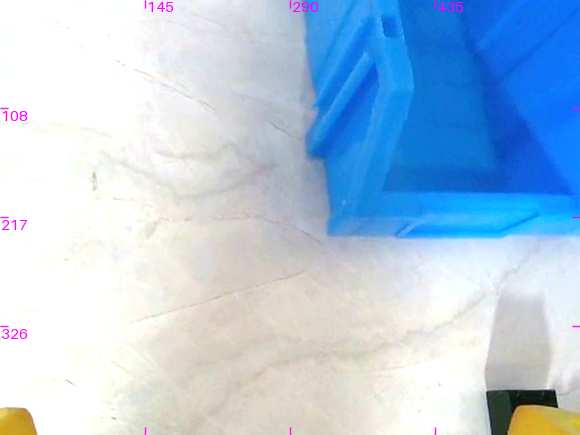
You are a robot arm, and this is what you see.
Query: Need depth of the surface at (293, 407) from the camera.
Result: 26.2 centimeters
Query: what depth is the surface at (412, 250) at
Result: 31.7 centimeters
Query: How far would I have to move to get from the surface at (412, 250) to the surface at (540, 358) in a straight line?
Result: 10.5 centimeters
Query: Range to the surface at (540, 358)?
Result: 31.4 centimeters
